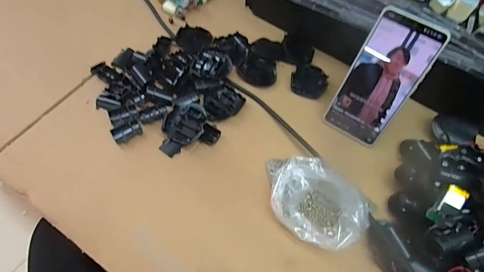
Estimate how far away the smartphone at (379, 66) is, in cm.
40.3
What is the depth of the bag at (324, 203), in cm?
37.9
